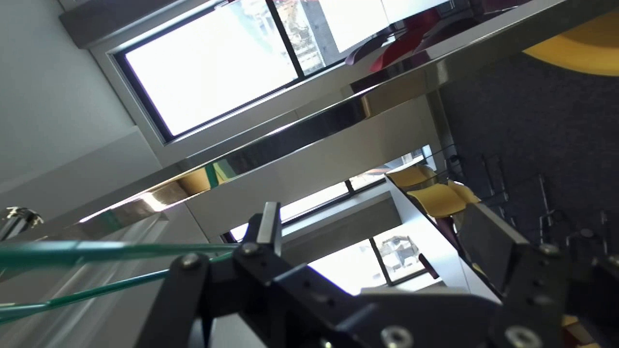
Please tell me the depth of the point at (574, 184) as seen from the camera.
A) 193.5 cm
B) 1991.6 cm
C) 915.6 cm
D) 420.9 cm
A

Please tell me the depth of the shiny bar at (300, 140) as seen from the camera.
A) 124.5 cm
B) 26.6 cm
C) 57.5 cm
B

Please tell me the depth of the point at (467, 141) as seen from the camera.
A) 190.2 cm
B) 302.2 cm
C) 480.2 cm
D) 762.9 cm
B

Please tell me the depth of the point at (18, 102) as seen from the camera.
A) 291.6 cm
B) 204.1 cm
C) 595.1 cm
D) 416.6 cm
B

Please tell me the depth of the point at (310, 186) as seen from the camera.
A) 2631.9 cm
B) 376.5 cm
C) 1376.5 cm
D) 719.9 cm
B

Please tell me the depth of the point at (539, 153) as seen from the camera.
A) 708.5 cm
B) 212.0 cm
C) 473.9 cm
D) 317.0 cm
B

